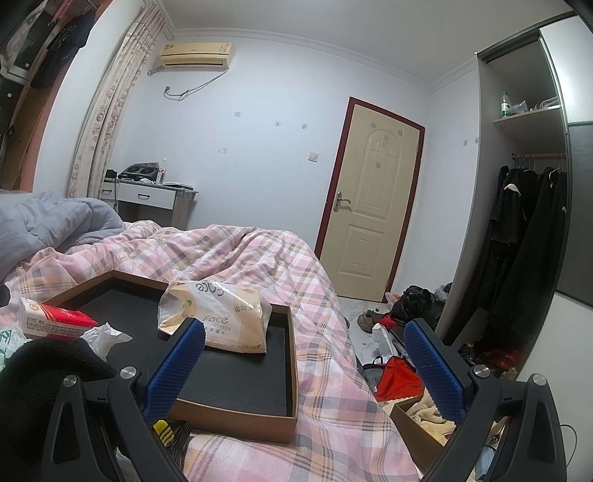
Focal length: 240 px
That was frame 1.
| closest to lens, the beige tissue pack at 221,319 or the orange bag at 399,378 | The beige tissue pack. |
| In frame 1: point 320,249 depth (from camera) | 2.30 m. |
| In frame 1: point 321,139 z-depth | 2.16 m. |
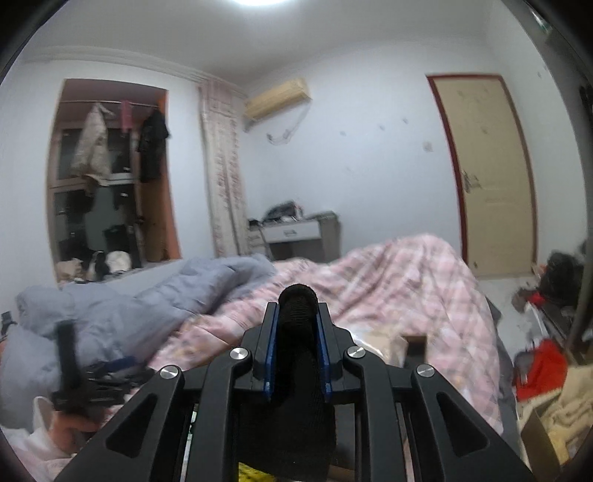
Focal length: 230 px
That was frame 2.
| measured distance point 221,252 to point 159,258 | 0.62 m. |
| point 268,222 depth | 2.23 m. |
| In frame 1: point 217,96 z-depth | 1.99 m. |
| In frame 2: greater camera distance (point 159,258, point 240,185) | Point 240,185. |
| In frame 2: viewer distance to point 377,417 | 0.05 m. |
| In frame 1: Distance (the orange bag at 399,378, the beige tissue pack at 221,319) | 1.02 m. |
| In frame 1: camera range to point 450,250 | 1.67 m. |
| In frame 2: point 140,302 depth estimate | 0.37 m. |
